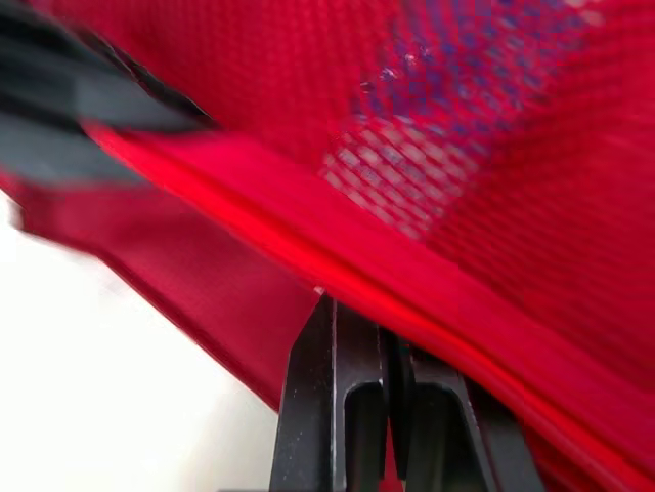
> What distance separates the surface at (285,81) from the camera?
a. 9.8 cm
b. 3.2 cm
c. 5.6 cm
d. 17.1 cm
a.
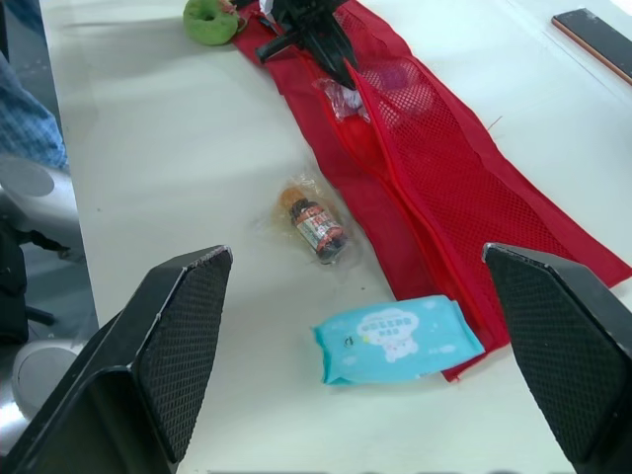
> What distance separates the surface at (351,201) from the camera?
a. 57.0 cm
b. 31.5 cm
b.
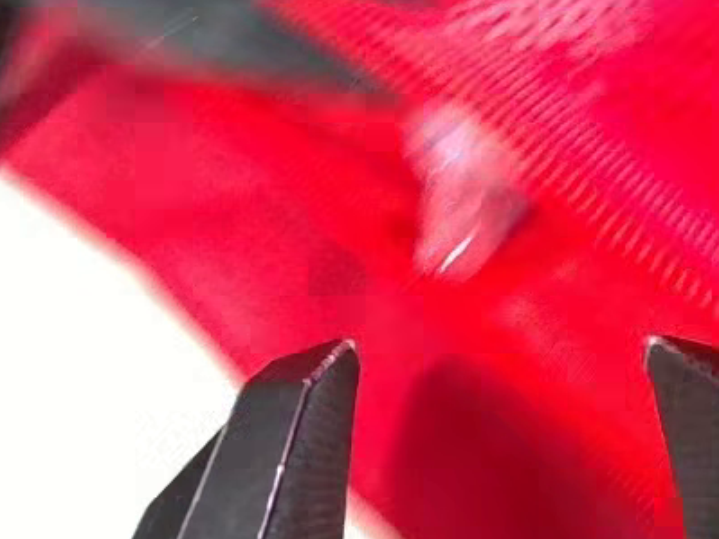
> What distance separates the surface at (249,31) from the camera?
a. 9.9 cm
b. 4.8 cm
a.
